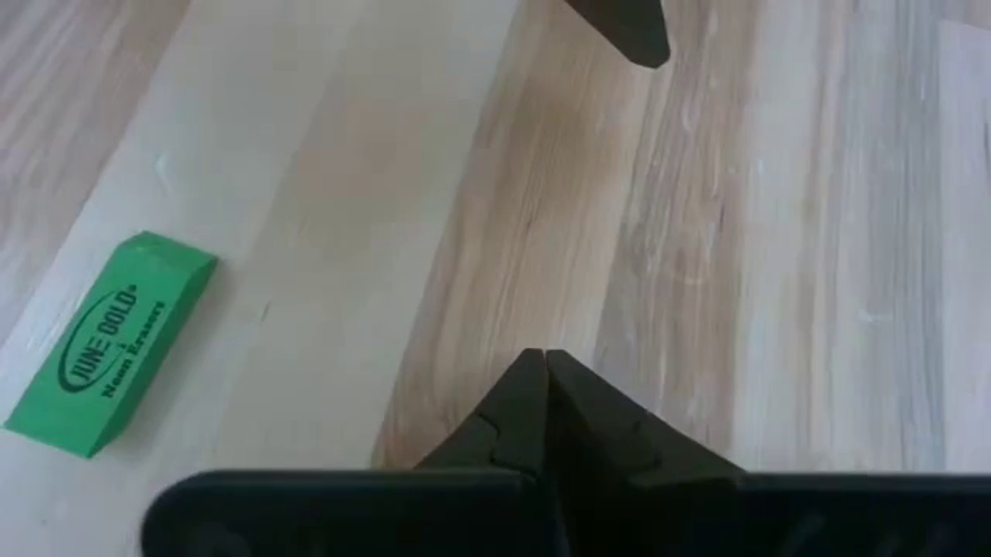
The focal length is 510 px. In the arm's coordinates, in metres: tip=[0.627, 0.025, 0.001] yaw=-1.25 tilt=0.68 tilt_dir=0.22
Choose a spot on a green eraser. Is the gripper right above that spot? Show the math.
Green eraser: pixel (78, 404)
Going straight down, the gripper lands at: (538, 374)
Error right in the image ≈ -0.098 m
Error up in the image ≈ -0.009 m
Image right, in the arm's axes = (cos(yaw), sin(yaw)) = (cos(-1.25), sin(-1.25)) = (0.315, -0.949)
Image up, in the arm's axes = (-sin(yaw), cos(yaw)) = (0.949, 0.315)
Move = error right × image right + error up × image up = -0.098 × (0.315, -0.949) + (-0.009) × (0.949, 0.315) = (-0.039, 0.090) m
Goal = tip + move = (0.627, 0.025) + (-0.039, 0.090) = (0.588, 0.115) m
Distance to move = √((-0.039)² + 0.090²) = 0.098 m
Lined up (within 0.02 m)? 0.098 ≥ 0.02, so no
